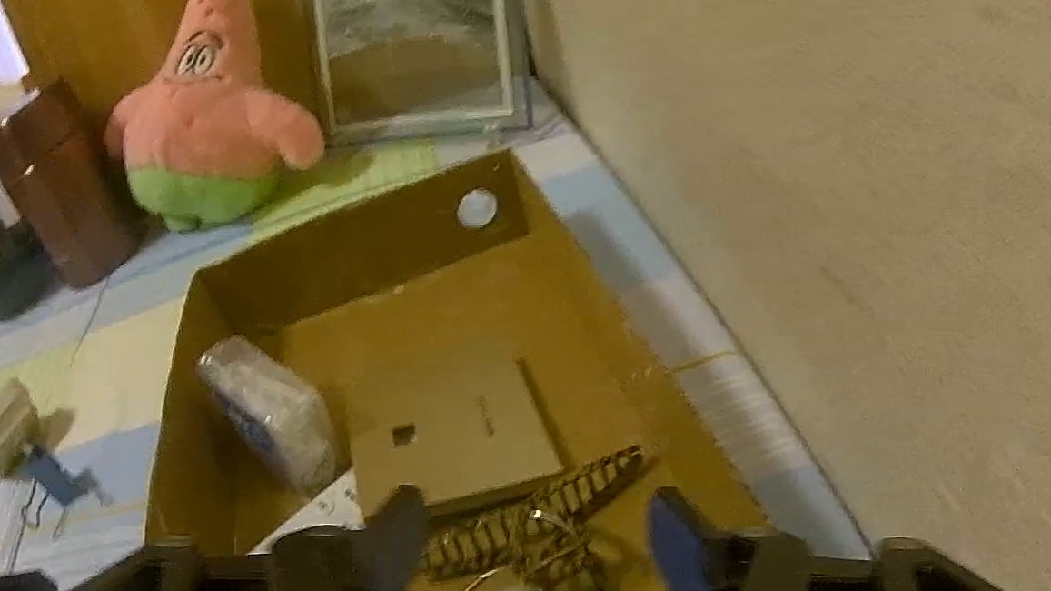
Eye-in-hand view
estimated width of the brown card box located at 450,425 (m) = 0.088
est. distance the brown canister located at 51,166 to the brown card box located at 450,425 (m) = 0.492
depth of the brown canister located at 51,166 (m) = 0.498
